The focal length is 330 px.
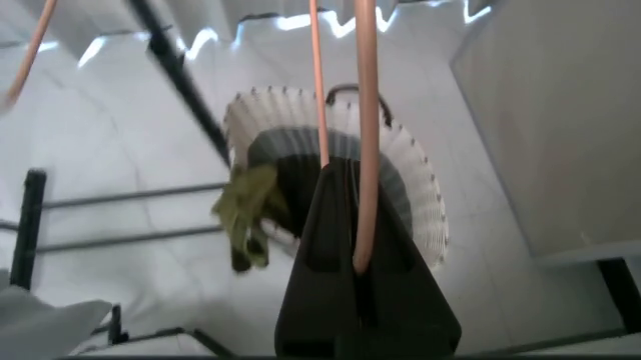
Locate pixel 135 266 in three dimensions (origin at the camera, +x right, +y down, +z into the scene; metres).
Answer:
(-0.564, 0.266, 0.993)

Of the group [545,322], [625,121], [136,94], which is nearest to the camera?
[625,121]

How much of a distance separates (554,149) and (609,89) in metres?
0.201

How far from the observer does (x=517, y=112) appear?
0.998 metres

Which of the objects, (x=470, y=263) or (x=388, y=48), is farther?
(x=388, y=48)

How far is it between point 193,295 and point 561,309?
113.4 cm

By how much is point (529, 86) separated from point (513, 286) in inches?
24.22

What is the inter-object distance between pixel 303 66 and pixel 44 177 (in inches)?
38.34

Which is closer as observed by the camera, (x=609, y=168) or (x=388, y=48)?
(x=609, y=168)

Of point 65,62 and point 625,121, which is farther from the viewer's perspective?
point 65,62

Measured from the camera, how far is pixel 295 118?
773 mm

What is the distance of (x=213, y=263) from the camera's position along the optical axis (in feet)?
3.295

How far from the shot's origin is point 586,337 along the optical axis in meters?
0.958

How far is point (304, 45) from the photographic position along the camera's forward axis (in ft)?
4.155

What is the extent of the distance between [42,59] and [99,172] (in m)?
0.533

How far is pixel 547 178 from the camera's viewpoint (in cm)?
93.1

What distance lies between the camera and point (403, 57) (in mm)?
1263

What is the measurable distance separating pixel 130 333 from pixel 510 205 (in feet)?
4.127

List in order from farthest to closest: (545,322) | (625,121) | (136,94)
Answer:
(136,94) > (545,322) > (625,121)

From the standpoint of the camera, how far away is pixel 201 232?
103.1 centimetres

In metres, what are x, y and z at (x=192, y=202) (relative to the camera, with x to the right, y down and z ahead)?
(-0.411, 0.072, 1.060)

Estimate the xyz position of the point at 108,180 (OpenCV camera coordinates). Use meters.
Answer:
(-0.704, 0.000, 1.079)

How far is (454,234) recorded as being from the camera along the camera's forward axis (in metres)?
1.046
